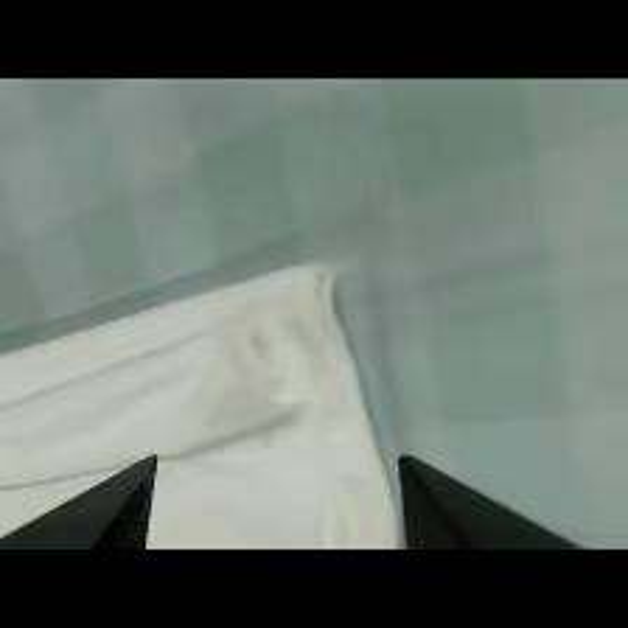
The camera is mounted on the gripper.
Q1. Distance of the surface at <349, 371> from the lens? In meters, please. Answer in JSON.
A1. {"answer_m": 0.247}

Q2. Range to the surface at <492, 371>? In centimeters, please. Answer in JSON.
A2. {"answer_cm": 21.6}

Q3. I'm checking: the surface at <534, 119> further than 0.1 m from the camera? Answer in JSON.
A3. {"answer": true}

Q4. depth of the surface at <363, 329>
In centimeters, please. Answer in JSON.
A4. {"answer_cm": 24.0}

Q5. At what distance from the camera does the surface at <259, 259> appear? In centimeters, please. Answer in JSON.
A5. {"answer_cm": 25.6}

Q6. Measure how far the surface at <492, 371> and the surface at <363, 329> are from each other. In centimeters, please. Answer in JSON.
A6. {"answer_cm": 4.9}

